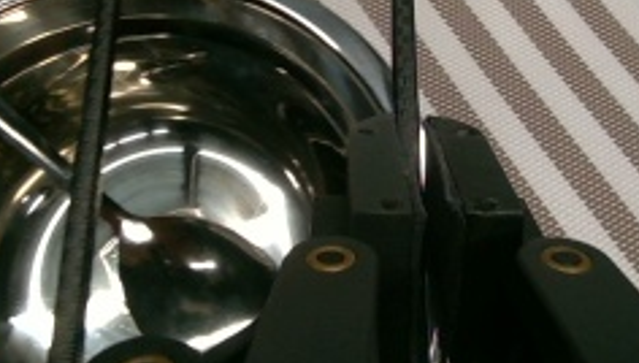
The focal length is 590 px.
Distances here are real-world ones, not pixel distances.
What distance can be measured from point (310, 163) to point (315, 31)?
3.9 cm

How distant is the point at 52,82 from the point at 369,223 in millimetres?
115

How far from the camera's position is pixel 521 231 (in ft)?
0.25

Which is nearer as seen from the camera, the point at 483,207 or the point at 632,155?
the point at 483,207

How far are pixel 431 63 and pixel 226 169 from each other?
0.253 feet

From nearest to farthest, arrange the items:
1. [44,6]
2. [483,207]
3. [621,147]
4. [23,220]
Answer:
1. [483,207]
2. [44,6]
3. [23,220]
4. [621,147]

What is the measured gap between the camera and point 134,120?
172 mm

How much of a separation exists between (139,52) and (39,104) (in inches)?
1.14

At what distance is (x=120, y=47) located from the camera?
15.6 cm

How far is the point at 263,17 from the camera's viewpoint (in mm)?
145

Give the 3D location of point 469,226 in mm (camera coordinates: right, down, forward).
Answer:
(19, 6, 74)

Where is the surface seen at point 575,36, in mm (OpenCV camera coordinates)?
(91, -51, 198)

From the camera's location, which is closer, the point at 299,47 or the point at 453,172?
the point at 453,172

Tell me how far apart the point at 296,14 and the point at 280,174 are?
49 mm

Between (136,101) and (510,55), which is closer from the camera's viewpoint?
(136,101)

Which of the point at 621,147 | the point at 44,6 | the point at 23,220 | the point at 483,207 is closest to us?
the point at 483,207

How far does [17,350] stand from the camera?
156 mm

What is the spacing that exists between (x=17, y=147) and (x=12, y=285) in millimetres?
40

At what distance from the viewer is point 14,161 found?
0.522ft

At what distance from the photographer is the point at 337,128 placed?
0.488 feet

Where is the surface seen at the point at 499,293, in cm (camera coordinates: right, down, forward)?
(2.4, 1.5, 7.6)

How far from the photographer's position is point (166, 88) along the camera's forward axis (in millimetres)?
167

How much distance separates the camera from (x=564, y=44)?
0.20 m
